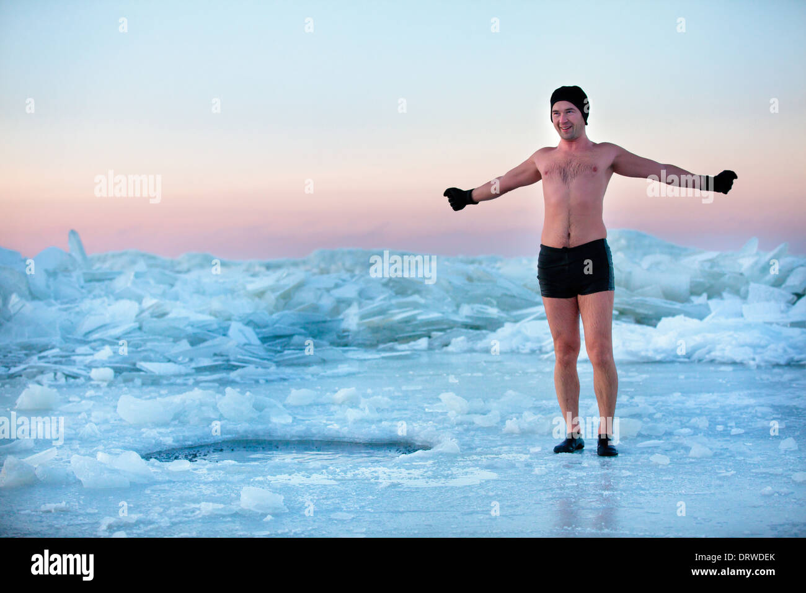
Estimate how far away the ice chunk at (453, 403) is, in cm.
399.4
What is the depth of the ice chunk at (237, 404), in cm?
387.9
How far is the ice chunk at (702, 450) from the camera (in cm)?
297.5
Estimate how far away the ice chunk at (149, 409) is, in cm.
378.7
